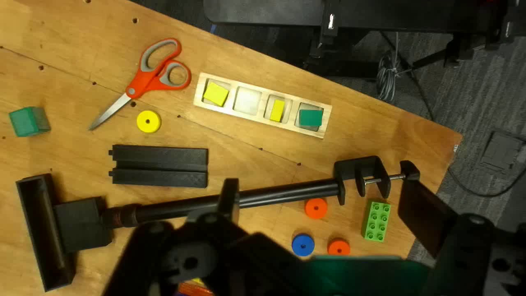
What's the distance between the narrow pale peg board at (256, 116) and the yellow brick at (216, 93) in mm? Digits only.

73

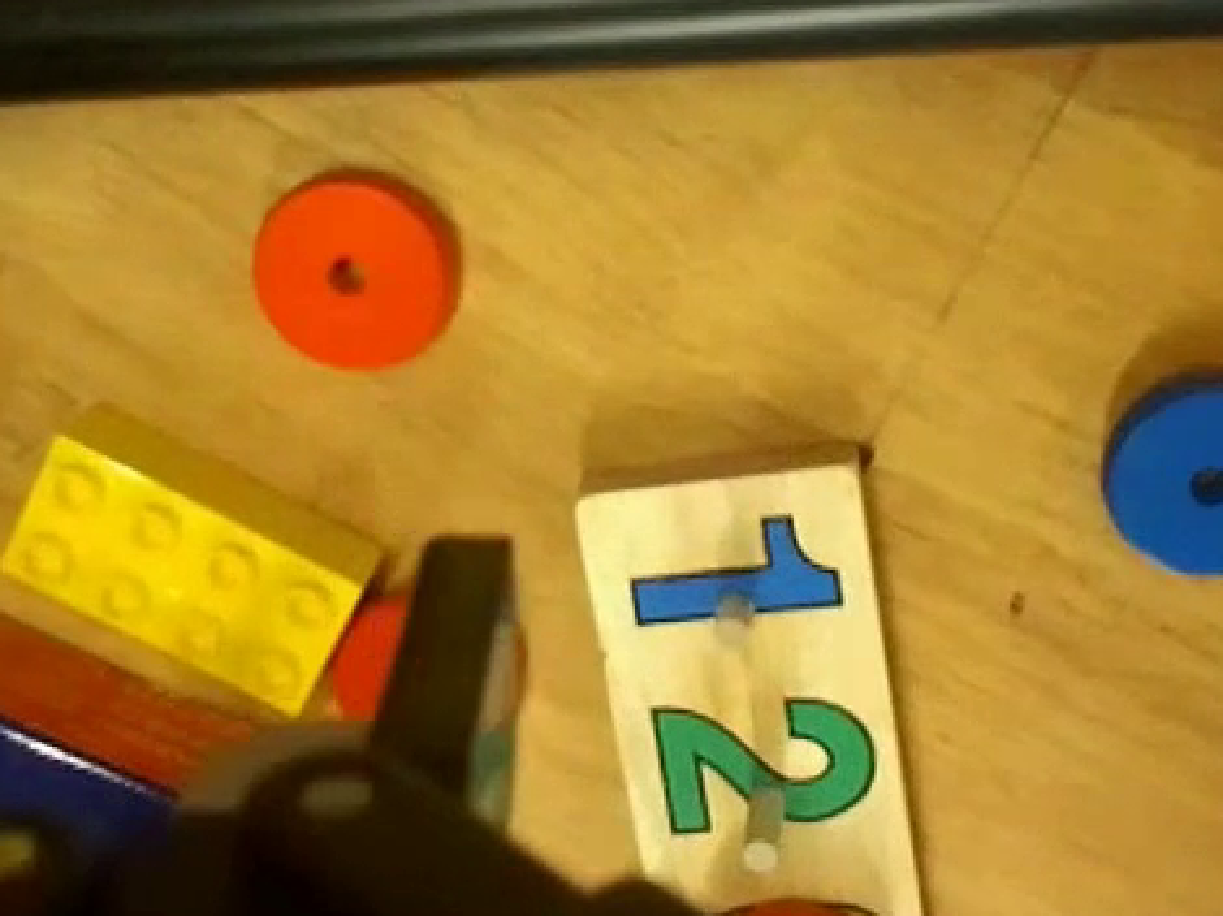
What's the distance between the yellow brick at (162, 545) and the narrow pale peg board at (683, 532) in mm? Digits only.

97

